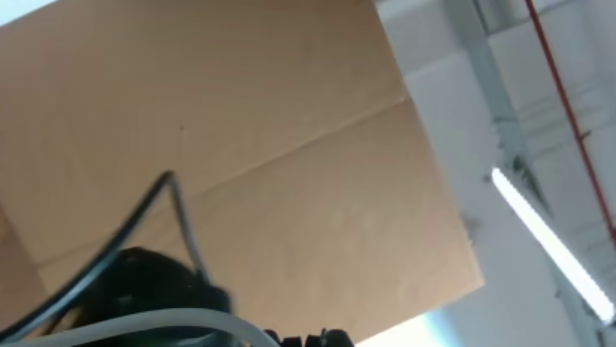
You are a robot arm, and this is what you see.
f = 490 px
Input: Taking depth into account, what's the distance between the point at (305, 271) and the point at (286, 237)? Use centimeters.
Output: 7.9 cm
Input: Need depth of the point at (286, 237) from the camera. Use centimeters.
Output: 93.3 cm
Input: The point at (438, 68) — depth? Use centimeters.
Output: 359.4 cm
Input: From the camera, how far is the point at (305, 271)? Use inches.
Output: 37.2 in
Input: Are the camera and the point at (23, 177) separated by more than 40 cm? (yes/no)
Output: Yes
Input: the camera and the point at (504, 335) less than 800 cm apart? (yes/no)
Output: Yes
